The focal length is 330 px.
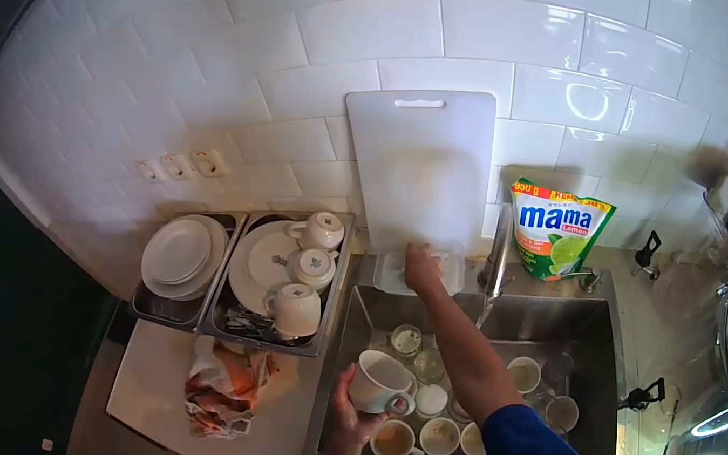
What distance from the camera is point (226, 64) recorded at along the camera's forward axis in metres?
0.474

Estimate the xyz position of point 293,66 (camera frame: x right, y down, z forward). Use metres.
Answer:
(-0.107, -0.254, 0.467)

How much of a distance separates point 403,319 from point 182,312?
0.574 metres

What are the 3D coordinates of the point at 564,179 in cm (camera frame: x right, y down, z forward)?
(37.7, -9.7, 54.1)

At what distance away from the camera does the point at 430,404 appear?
0.548m

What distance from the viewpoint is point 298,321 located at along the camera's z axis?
55.0 centimetres

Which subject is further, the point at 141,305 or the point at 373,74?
the point at 141,305

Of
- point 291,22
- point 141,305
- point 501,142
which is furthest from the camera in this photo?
point 141,305

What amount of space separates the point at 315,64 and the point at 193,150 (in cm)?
35.7

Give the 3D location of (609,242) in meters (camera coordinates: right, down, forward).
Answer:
(0.563, 0.020, 0.608)

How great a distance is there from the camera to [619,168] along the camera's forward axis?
0.473 metres

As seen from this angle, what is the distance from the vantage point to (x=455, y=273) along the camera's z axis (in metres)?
0.634

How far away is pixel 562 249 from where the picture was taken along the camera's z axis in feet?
1.732

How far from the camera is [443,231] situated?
64.1cm

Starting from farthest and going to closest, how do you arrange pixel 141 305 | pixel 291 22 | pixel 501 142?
pixel 141 305, pixel 501 142, pixel 291 22

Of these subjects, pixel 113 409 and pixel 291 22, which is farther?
pixel 113 409

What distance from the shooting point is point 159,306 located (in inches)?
27.95

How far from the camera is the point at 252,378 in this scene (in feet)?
1.750

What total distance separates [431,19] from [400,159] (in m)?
0.247

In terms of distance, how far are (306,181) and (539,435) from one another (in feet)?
2.031

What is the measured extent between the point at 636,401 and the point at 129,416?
100.9 cm

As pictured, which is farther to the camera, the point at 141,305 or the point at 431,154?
the point at 141,305

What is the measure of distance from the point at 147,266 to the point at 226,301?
0.788 ft
